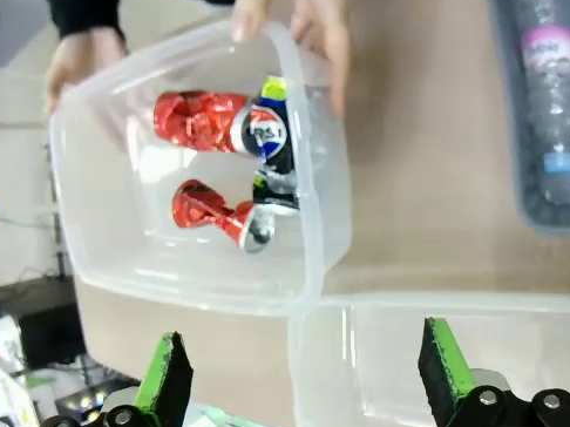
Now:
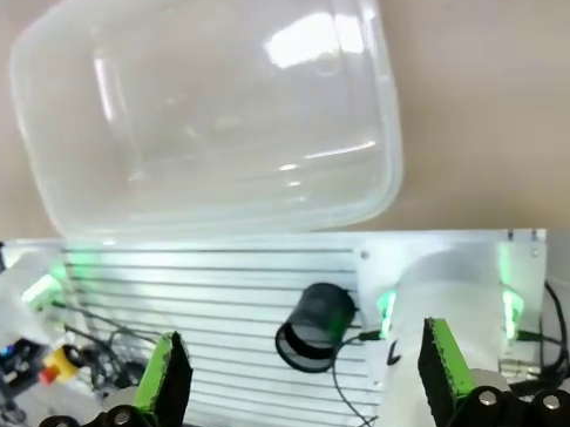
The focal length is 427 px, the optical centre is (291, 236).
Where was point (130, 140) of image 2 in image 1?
[372, 381]
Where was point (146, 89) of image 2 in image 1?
[401, 348]
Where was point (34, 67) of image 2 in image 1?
[310, 323]
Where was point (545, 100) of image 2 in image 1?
out of view
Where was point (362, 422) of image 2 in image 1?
out of view
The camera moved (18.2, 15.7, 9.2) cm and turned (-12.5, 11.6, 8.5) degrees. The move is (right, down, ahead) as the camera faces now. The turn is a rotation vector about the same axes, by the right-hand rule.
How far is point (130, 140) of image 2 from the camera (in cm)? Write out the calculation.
In image 1: (372, 381)
Lens distortion: too large to triangulate
Estimated depth ≈ 42.5 cm
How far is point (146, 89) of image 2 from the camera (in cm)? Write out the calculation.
In image 1: (401, 348)
Lens distortion: too large to triangulate
Estimated depth ≈ 39.4 cm
